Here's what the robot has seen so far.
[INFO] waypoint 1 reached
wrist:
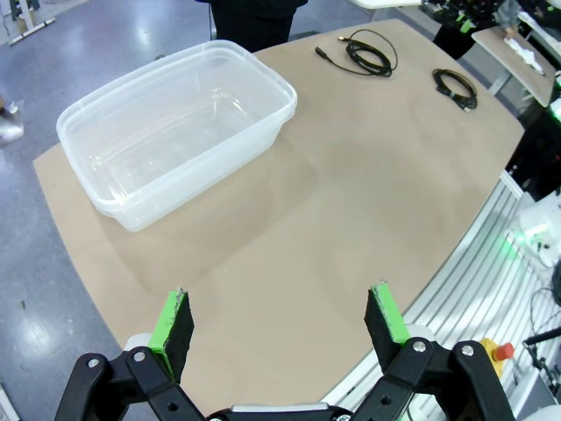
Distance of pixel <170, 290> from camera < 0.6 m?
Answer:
Yes.
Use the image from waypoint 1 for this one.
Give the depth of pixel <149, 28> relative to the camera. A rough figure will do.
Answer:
Around 2.1 m.
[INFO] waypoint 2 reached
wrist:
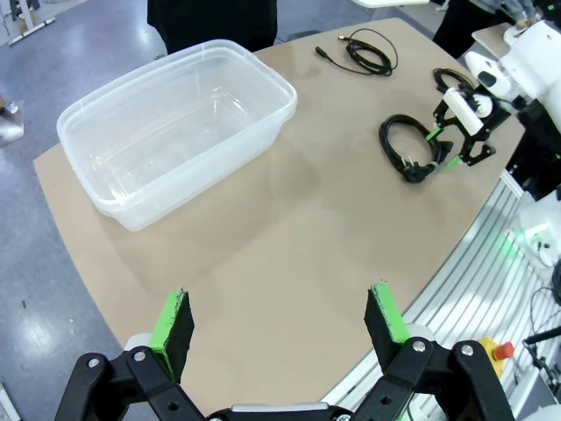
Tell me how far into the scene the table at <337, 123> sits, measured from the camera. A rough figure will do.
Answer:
Around 0.6 m.
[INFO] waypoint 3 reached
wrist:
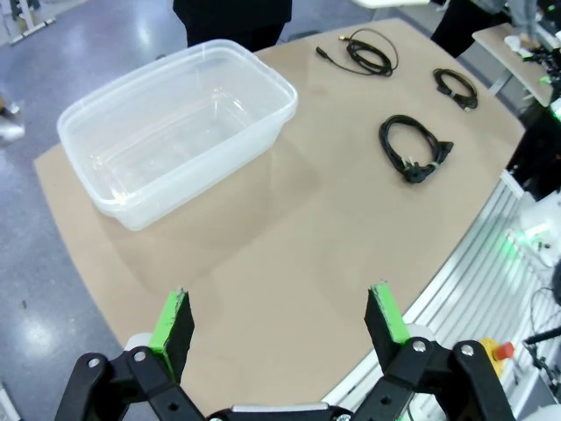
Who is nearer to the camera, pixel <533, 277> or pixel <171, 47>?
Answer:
Pixel <533, 277>.
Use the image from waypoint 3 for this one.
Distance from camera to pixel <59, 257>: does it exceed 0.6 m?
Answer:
Yes.
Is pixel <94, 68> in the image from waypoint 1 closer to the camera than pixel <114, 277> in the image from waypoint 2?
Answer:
No.
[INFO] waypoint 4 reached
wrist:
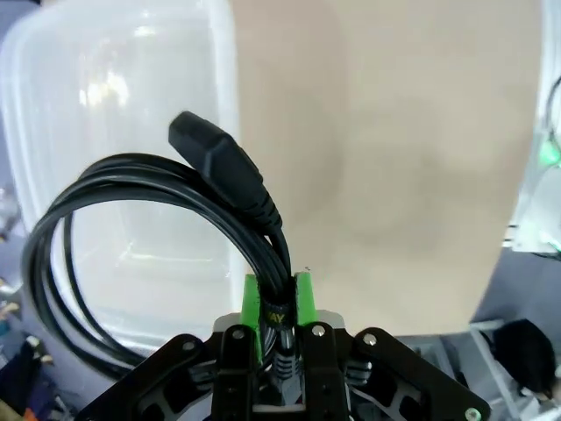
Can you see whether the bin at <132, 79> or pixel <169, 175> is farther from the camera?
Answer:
The bin at <132, 79>.
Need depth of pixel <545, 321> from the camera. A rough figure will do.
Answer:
Around 1.4 m.
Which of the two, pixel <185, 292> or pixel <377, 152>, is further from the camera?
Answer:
Pixel <185, 292>.
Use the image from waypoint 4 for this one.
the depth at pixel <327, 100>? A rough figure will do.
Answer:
Around 0.3 m.
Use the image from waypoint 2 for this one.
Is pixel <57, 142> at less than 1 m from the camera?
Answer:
No.
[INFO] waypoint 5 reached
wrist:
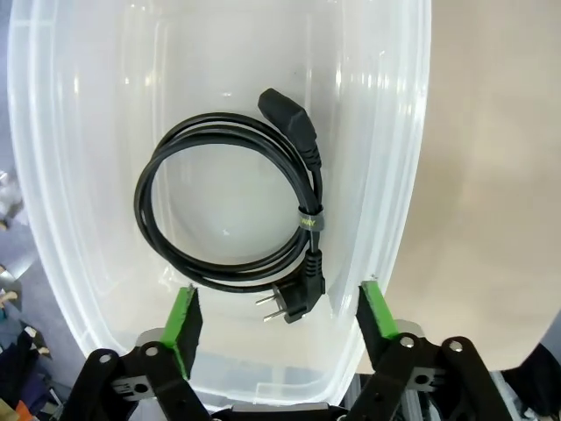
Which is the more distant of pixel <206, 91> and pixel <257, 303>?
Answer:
Pixel <257, 303>.
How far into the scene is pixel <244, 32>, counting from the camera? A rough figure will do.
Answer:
Around 0.2 m.
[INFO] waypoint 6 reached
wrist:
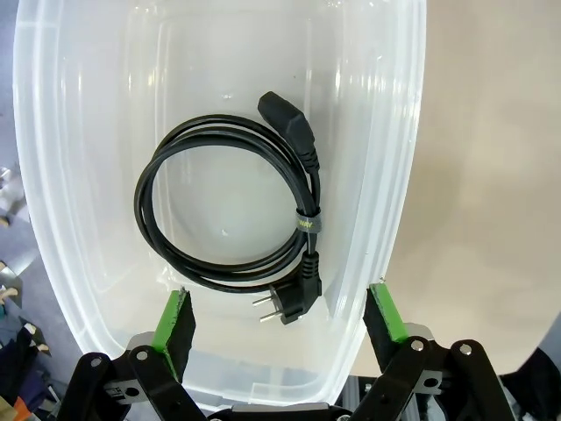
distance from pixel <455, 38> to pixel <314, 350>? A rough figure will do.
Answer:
Around 0.3 m.
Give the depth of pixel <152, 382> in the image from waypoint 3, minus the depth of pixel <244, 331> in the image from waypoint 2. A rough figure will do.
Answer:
-0.3 m.
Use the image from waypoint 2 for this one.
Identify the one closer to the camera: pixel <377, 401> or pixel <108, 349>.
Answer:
Pixel <377, 401>.
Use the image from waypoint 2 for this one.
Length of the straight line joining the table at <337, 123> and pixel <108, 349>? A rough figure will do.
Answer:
Around 1.2 m.
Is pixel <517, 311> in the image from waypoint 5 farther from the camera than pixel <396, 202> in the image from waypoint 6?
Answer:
Yes.
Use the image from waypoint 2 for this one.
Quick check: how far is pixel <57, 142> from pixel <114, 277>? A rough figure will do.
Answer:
Around 1.6 m.
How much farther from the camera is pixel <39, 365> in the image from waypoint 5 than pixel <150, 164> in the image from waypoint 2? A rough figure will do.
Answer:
1.7 m.
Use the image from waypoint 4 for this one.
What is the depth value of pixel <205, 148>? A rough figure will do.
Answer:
Around 0.1 m.
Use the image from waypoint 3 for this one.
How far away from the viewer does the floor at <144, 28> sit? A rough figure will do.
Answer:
Around 2.0 m.
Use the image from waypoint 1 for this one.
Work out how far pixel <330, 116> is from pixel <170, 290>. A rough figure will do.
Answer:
Around 0.4 m.
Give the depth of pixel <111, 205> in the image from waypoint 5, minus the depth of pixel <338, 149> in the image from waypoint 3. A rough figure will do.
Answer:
-0.3 m.
